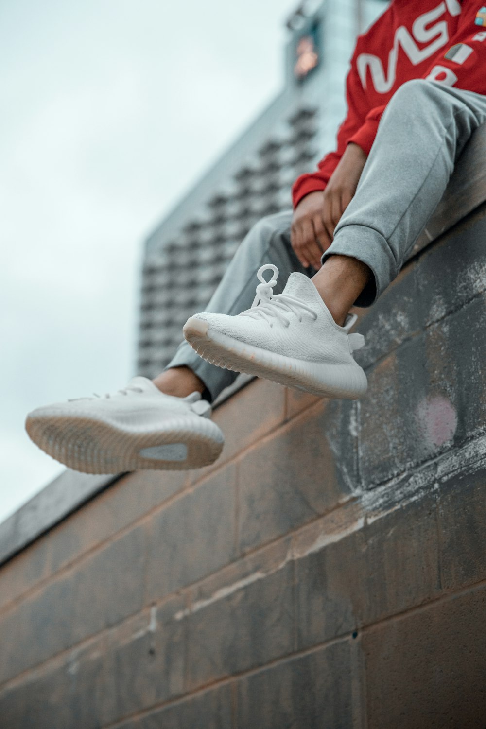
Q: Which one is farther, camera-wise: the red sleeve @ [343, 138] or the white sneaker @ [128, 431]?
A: red sleeve
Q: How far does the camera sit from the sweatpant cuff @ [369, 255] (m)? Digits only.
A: 1.8
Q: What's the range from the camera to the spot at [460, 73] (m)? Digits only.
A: 2.0
